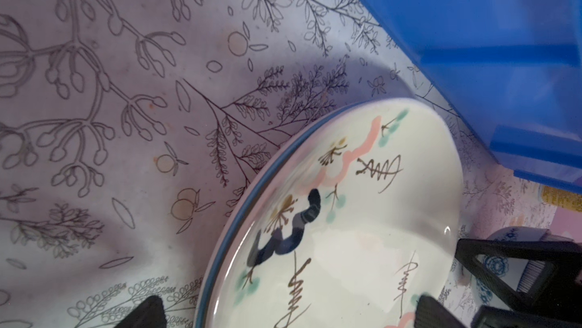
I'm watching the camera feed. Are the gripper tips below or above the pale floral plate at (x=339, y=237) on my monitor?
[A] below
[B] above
A
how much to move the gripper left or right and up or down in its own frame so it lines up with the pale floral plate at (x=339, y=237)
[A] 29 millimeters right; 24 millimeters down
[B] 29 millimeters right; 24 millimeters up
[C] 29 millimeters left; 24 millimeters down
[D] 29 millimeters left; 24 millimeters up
A
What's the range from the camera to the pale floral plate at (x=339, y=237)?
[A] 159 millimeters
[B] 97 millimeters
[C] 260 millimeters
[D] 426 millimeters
A
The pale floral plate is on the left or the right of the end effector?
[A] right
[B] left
A
